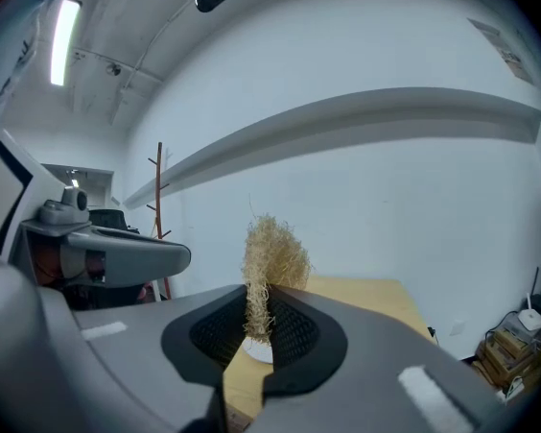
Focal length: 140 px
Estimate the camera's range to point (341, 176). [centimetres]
Approximately 57.9cm
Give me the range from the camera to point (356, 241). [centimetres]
Approximately 55.8cm
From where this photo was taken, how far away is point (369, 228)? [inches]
Approximately 20.9in
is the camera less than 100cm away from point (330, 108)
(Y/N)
Y
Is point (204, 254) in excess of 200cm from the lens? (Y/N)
N
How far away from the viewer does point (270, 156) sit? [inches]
Approximately 28.8in
